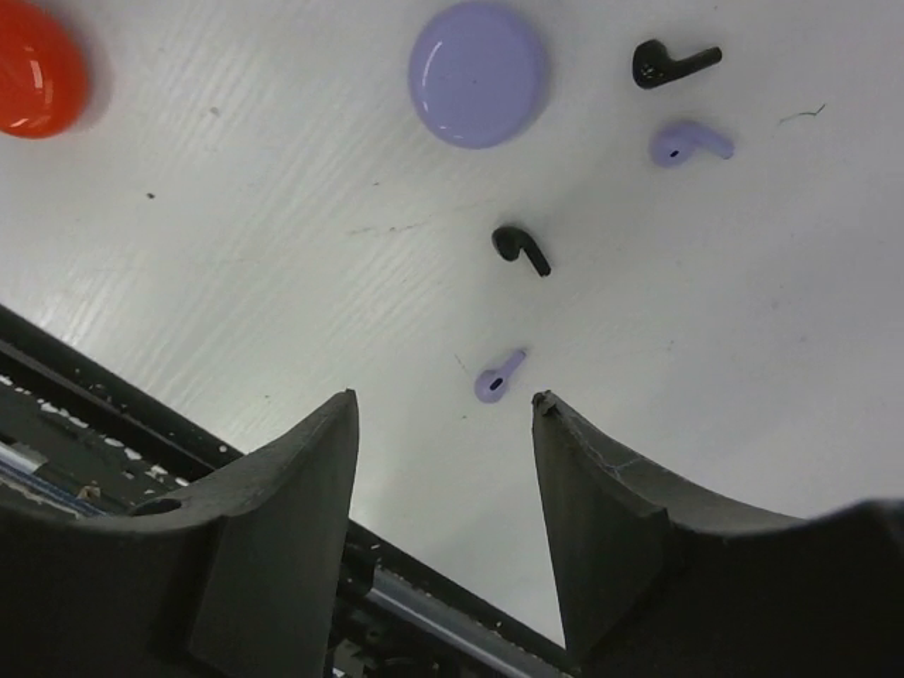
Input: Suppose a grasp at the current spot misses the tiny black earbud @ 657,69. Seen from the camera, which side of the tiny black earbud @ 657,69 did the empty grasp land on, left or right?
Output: left
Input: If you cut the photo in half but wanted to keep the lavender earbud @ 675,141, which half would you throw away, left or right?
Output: left
